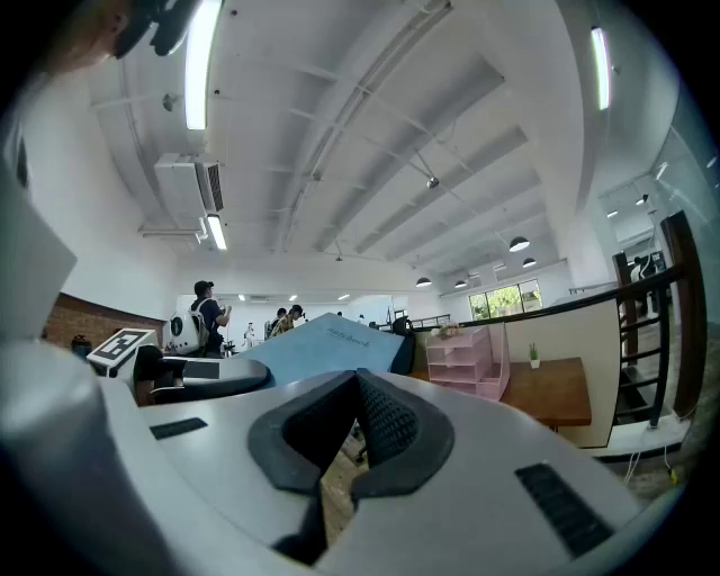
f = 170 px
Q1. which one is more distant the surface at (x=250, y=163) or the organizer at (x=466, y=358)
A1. surface at (x=250, y=163)

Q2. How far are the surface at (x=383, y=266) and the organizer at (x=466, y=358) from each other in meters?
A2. 5.66

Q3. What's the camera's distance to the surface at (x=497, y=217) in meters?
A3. 3.78

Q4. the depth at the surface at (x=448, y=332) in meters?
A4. 1.03

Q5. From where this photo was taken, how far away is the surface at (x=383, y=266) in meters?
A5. 6.18

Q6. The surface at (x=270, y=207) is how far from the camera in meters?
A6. 3.11

